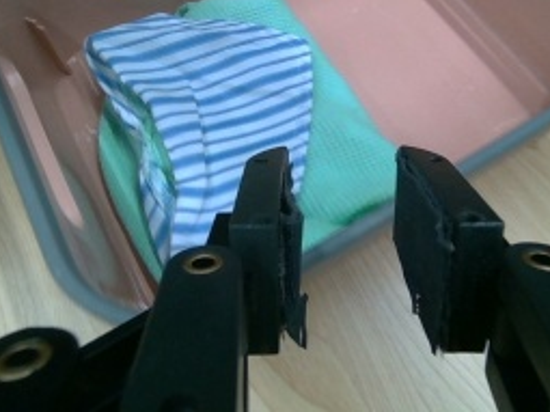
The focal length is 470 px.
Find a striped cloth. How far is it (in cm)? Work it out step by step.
Position in the image: (203, 80)
Endpoints: (132, 145), (310, 81)
Span in the image = sqrt((310 - 132)^2 + (145 - 81)^2) = 189 px
True span ≈ 9.2 cm
Depth = focal length * true span / span in the image = 470 * 9.2 / 189 = 22.9 cm
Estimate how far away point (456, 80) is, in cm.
27.8
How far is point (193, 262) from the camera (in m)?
0.070
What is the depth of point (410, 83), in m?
0.275
